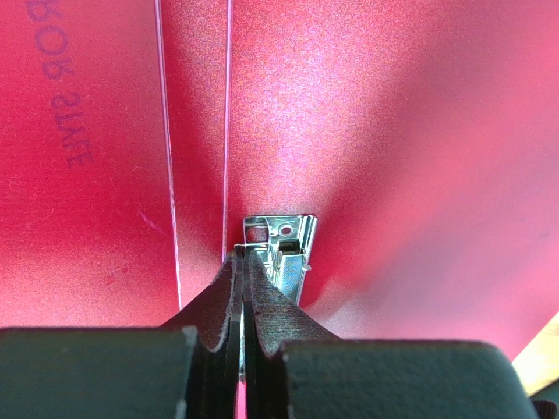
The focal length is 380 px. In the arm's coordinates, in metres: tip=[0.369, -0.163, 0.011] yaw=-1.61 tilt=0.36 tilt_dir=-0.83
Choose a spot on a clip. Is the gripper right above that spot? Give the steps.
Clip: pixel (285, 247)
Spot straight below the gripper: (241, 256)
Error right in the image ≈ 0.019 m
Error up in the image ≈ 0.003 m
Image right, in the arm's axes = (cos(yaw), sin(yaw)) = (cos(-1.61), sin(-1.61)) = (-0.039, -0.999)
Image up, in the arm's axes = (-sin(yaw), cos(yaw)) = (0.999, -0.039)
Move = error right · image right + error up · image up = 0.019 · (-0.039, -0.999) + 0.003 · (0.999, -0.039) = (0.002, -0.019) m
Goal = tip + move = (0.369, -0.163) + (0.002, -0.019) = (0.371, -0.182) m
Length of the move = √(0.002² + (-0.019)²) = 0.019 m
Lined up (within 0.02 m)? 0.019 < 0.02, so yes
